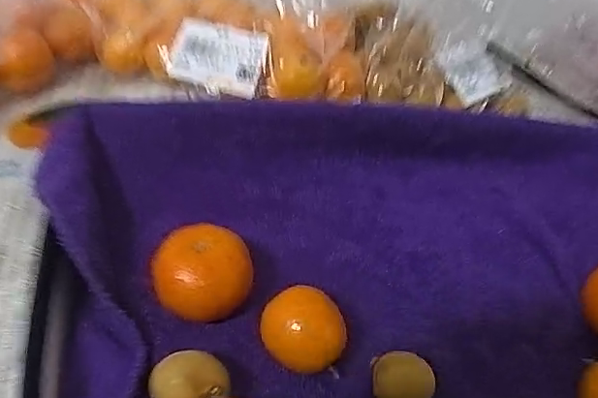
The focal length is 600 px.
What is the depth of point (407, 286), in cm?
27.0
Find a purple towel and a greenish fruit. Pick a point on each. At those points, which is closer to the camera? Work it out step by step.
Purple towel: pixel (420, 201), depth ≈ 30.9 cm
Greenish fruit: pixel (402, 382), depth ≈ 22.1 cm
Compare the depths: 22.1 < 30.9
Answer: greenish fruit
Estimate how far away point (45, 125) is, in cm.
29.7
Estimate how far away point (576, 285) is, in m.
0.288
